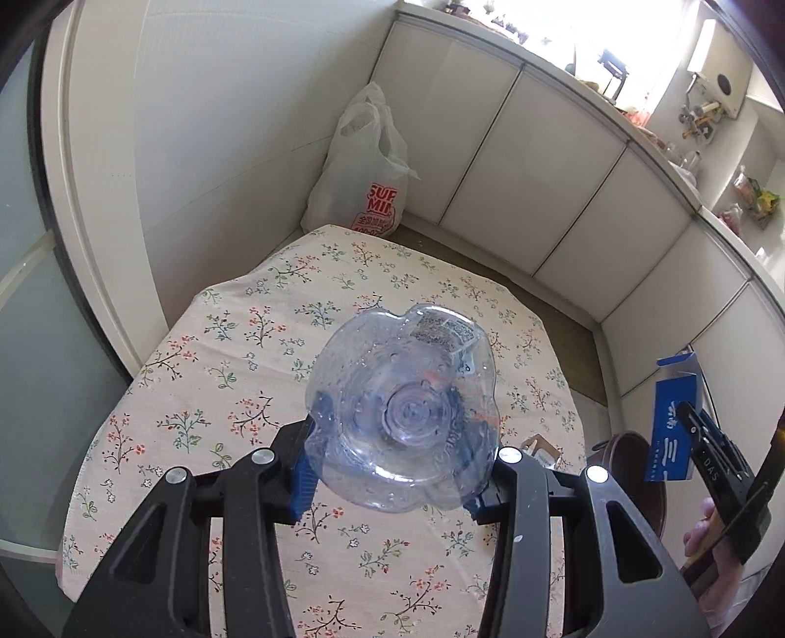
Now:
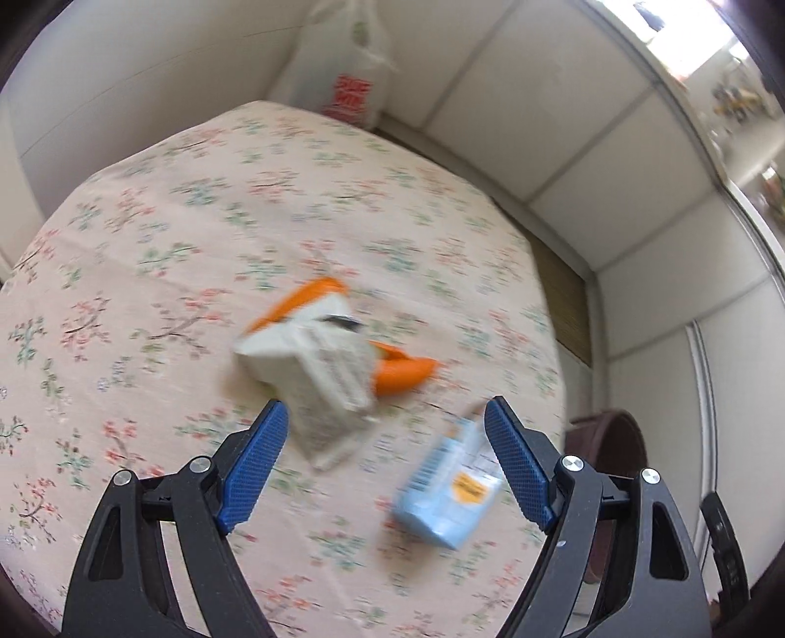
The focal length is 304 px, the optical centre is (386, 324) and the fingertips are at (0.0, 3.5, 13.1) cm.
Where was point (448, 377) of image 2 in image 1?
[505, 427]
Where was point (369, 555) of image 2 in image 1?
[477, 544]
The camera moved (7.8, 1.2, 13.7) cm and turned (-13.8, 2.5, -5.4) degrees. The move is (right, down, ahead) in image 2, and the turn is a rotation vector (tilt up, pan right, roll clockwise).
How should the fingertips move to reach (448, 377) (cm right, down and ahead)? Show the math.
In image 1: (505, 427)
Lens distortion: too large to triangulate
Depth by eye: about 25.8 cm
Right of the camera: about 5.4 cm
Down from the camera: about 4.6 cm
From the fingertips = (right, down, depth) - fingertips = (5.4, 4.6, 25.8) - (0.0, 3.5, 13.1) = (5.4, 1.1, 12.7) cm
Would the fingertips close on that exact spot? no
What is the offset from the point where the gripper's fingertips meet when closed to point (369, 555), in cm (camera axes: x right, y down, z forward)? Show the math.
In image 1: (477, 544)
Lens distortion: too large to triangulate
Depth by eye: about 17.1 cm
Right of the camera: about -1.2 cm
Down from the camera: about 16.6 cm
From the fingertips = (right, down, depth) - fingertips = (-1.2, 16.6, 17.1) - (0.0, 3.5, 13.1) = (-1.2, 13.1, 4.0) cm
Would the fingertips close on that exact spot? no
